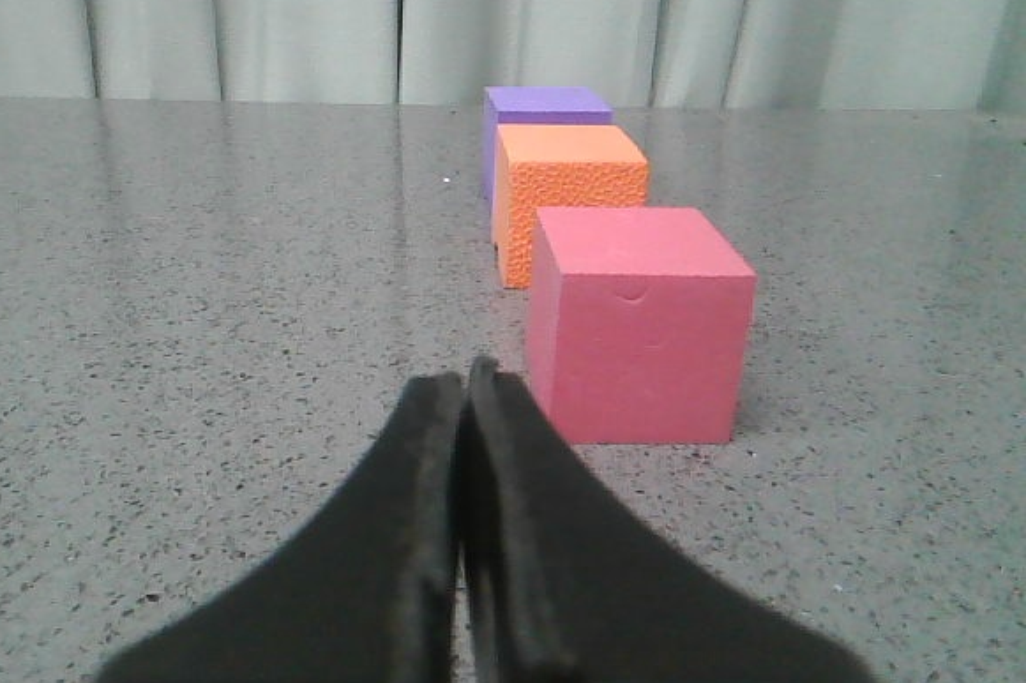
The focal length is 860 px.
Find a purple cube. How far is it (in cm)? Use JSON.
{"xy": [573, 106], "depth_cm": 46.0}
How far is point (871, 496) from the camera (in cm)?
25.8
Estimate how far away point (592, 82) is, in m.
0.72
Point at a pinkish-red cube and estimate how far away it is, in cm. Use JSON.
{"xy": [643, 295], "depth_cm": 26.0}
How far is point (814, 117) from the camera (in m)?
0.72
